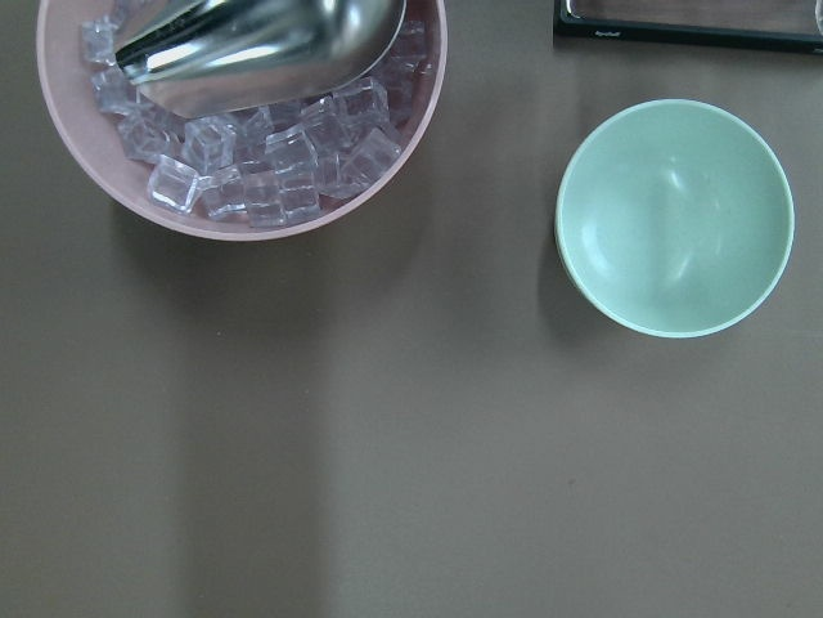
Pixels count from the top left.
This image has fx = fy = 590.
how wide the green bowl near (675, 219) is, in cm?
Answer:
13 centimetres.
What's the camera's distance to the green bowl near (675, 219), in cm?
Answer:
38 centimetres.
